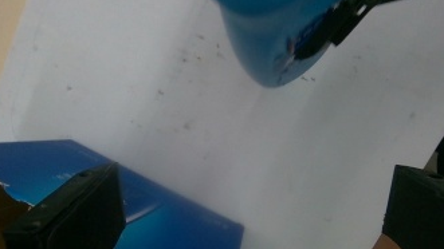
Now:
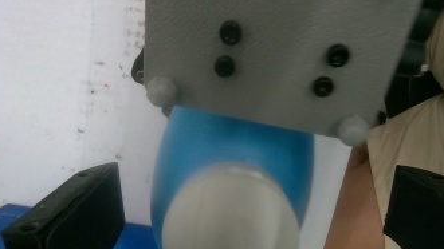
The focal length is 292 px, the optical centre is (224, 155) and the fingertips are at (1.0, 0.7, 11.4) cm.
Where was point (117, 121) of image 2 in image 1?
[197, 93]
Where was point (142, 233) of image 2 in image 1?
[188, 209]
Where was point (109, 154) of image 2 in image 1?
[178, 121]
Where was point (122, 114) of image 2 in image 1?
[204, 88]
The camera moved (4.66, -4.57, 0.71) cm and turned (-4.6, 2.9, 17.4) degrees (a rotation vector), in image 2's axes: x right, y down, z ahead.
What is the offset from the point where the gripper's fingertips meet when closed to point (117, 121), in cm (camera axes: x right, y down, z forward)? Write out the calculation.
Match in image 1: (197, 93)
Lens distortion: small
Corrected for the turn = (197, 93) rotated by (4.6, -2.9, -17.4) degrees = (160, 81)
Parallax in x = 160 - 117 = 43 px
Pixels from centre = 160 - 224 = -64 px
Depth = (focal length · move right - pixels from centre · move ahead) / parallax = (292 · 4.66 - (-64) · 0.71) / 43 = (1360.72 - (-45.44)) / 43 = 1406.16 / 43 = 32.7 cm
Right of the camera = (x - centre x) · depth / focal length = (117 - 224) · 32.7 / 292 = -12.0 cm
Down from the camera = (y - centre y) · depth / focal length = (121 - 155) · 32.7 / 292 = -3.8 cm
From the fingertips = (right, down, depth) - fingertips = (-12.0, -3.8, 32.7) - (1.0, 0.7, 11.4) = (-13.0, -4.5, 21.3) cm
If I closed now, would that point be between the fingertips? no
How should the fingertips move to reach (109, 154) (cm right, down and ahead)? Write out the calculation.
Match in image 1: (178, 121)
Lens distortion: small
Corrected for the turn = (178, 121) rotated by (4.6, -2.9, -17.4) degrees = (151, 115)
Parallax in x = 151 - 109 = 42 px
Pixels from centre = 151 - 224 = -73 px
Depth = (focal length · move right - pixels from centre · move ahead) / parallax = (292 · 4.66 - (-73) · 0.71) / 42 = (1360.72 - (-51.83)) / 42 = 1412.55 / 42 = 33.6 cm
Right of the camera = (x - centre x) · depth / focal length = (109 - 224) · 33.6 / 292 = -13.2 cm
Down from the camera = (y - centre y) · depth / focal length = (154 - 155) · 33.6 / 292 = -0.1 cm
From the fingertips = (right, down, depth) - fingertips = (-13.2, -0.1, 33.6) - (1.0, 0.7, 11.4) = (-14.2, -0.8, 22.2) cm
If I closed now, would that point be between the fingertips? no
